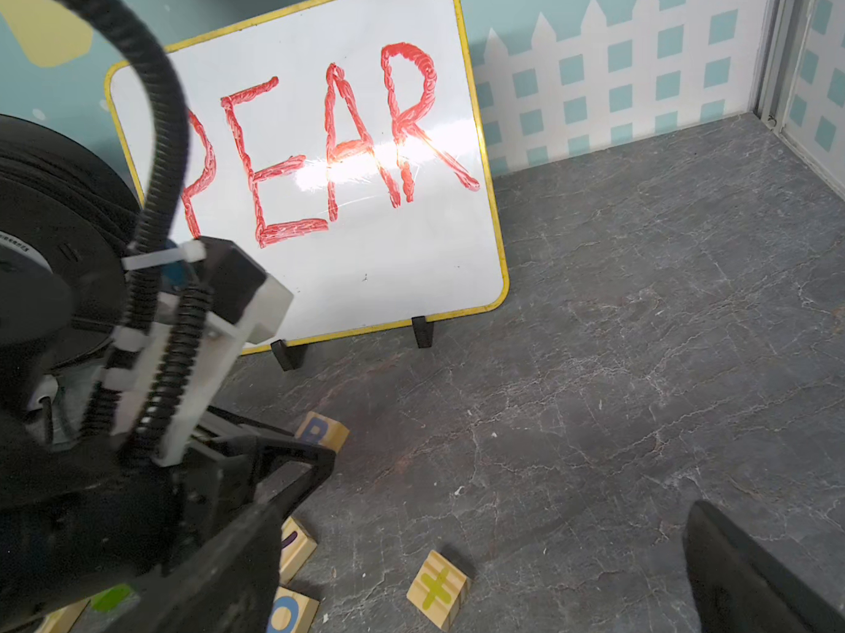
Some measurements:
- the block at (437, 592) width: 0.03 m.
- the whiteboard at (388, 249) to the block at (437, 592) straight line: 0.27 m.
